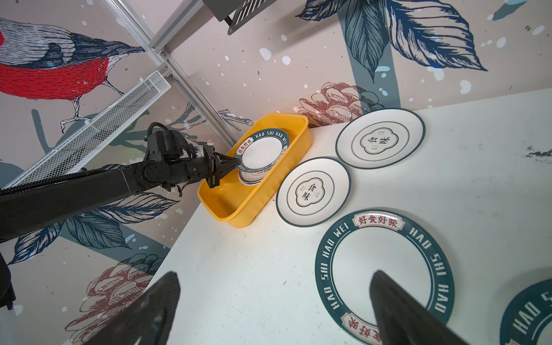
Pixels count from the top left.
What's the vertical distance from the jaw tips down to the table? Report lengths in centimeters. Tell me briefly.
The drop is 25.9 centimetres.
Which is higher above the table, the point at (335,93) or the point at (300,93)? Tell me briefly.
The point at (300,93) is higher.
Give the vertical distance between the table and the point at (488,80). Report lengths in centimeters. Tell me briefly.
Its height is 2.4 centimetres.
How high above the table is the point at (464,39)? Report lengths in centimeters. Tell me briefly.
It's 10.8 centimetres up.
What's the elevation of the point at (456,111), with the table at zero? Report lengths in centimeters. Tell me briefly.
It's 0.0 centimetres up.
